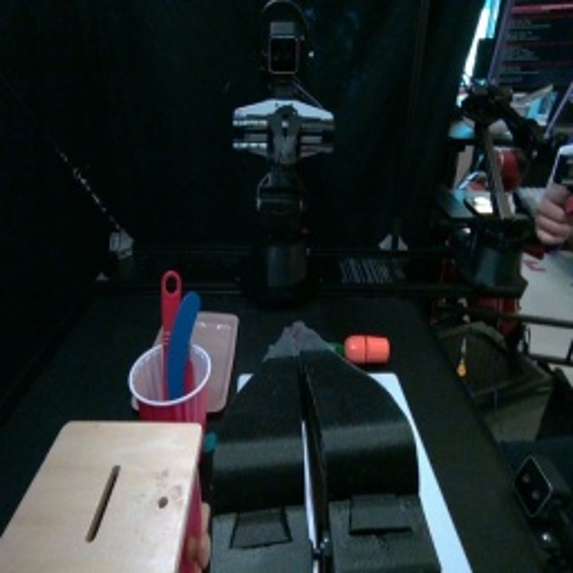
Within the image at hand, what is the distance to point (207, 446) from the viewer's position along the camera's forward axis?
1.364 feet

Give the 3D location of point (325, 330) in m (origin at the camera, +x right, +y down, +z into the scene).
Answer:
(0.066, 0.052, 0.628)

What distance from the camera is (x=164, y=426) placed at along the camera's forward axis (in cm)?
32.1

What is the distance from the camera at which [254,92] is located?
2.445 ft

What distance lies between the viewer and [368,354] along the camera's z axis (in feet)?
1.825

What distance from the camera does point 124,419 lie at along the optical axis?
1.553ft

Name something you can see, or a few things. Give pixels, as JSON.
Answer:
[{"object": "red cup", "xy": [166, 381]}, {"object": "wooden box", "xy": [101, 493]}]

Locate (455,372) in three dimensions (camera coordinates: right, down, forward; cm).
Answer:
(27.1, 9.9, 56.5)

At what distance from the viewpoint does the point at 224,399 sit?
1.587 ft

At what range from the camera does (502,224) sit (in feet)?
2.307

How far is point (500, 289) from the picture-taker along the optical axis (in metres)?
0.717
